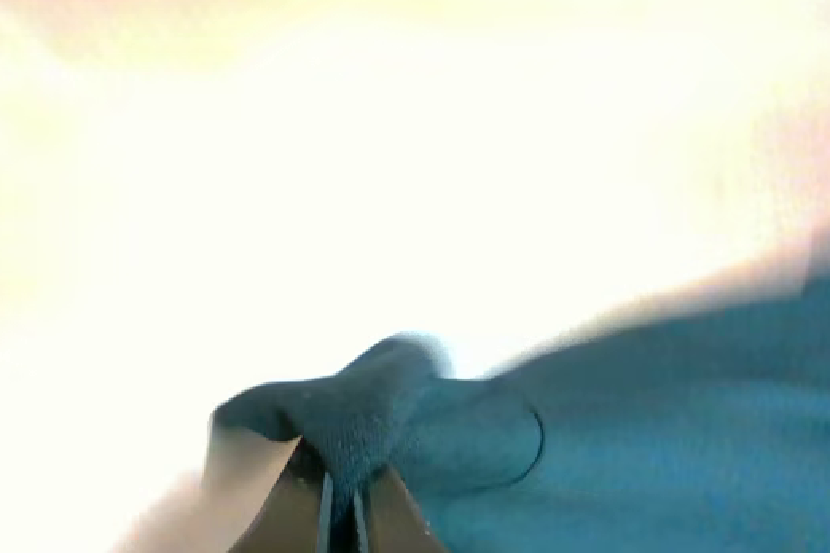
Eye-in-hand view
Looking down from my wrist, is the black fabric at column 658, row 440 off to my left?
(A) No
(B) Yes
A

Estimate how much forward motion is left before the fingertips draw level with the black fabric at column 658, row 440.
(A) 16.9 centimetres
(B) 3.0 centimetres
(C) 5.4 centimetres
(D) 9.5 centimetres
A

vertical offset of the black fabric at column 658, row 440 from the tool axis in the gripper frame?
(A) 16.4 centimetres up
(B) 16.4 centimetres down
B

